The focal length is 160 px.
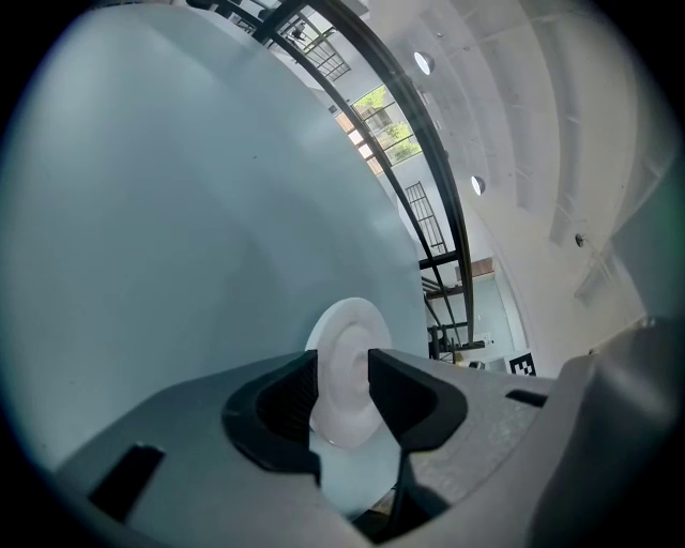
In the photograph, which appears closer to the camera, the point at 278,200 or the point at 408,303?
the point at 278,200

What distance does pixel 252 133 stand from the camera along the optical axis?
134 mm

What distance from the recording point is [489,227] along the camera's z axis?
3.922m

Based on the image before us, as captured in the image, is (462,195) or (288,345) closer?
(288,345)

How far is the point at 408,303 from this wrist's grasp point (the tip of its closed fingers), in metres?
0.366

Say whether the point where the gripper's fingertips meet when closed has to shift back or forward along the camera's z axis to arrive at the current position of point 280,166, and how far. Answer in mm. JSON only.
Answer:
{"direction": "forward", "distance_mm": 52}

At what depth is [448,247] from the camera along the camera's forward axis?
4.629 metres

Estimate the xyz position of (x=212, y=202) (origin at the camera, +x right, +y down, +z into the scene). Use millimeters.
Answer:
(-101, -51, 95)

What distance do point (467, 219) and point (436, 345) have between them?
221.99 inches

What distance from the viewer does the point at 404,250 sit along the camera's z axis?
0.530 metres

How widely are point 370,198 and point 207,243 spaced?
377 mm

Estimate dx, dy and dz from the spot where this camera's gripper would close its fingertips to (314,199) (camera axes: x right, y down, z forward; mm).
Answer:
(-51, -148, 90)

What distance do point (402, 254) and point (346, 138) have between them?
1.267 ft

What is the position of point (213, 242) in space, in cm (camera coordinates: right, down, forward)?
(-9.3, -2.0, 9.3)

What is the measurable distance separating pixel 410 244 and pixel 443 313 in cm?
528.9

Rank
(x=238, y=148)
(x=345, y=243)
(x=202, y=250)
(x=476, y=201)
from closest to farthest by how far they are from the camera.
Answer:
(x=202, y=250) → (x=238, y=148) → (x=345, y=243) → (x=476, y=201)

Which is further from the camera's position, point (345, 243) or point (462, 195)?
point (462, 195)

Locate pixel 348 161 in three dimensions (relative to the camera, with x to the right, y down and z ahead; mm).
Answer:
(3, -257, 334)

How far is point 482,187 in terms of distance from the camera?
124.52 inches

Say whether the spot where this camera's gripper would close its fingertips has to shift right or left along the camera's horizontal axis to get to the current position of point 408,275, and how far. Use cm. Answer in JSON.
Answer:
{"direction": "right", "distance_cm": 18.9}

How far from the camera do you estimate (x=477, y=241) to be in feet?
13.515

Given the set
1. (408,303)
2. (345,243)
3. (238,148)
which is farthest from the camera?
(408,303)

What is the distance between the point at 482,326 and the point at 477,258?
219.4 centimetres

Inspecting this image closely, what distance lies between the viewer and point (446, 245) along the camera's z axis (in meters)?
4.715

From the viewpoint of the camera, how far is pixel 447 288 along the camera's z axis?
3.801 metres

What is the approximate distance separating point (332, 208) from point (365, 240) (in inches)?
3.71

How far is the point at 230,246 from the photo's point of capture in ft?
0.336
